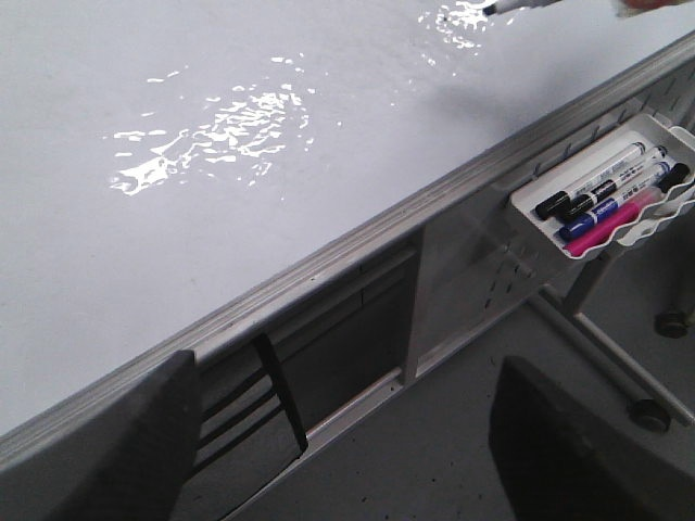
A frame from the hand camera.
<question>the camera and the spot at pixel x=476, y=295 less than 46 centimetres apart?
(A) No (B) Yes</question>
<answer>(A) No</answer>
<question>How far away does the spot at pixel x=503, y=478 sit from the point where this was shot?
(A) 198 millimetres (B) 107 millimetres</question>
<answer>(B) 107 millimetres</answer>
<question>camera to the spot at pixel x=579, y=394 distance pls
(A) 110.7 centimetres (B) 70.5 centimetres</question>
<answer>(A) 110.7 centimetres</answer>
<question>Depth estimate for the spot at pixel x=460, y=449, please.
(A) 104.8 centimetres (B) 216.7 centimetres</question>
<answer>(A) 104.8 centimetres</answer>
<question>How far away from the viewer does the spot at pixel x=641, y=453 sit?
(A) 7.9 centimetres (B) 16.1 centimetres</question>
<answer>(A) 7.9 centimetres</answer>
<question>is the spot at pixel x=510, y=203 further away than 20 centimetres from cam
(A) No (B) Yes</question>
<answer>(B) Yes</answer>
